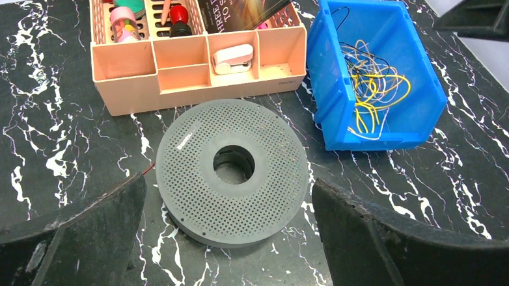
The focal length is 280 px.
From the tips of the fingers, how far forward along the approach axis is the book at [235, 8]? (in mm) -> 375 millimetres along the approach axis.
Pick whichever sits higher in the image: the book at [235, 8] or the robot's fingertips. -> In the image, the book at [235, 8] appears higher than the robot's fingertips.
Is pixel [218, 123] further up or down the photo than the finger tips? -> Pixel [218, 123] is further up in the photo.
